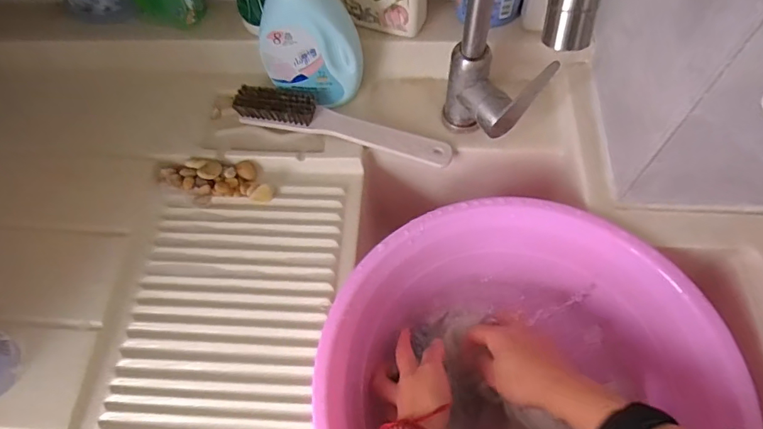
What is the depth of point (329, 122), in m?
0.520
